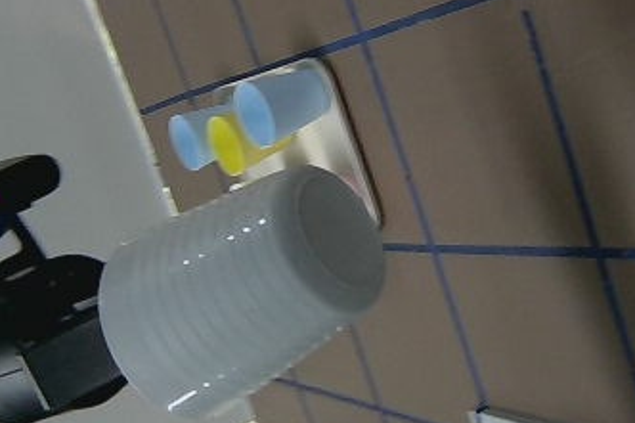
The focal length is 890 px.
To fit around the cup at (274, 104), the fingers should spread 0.065 metres.
The actual length of the cup at (274, 104) is close to 0.105 metres.
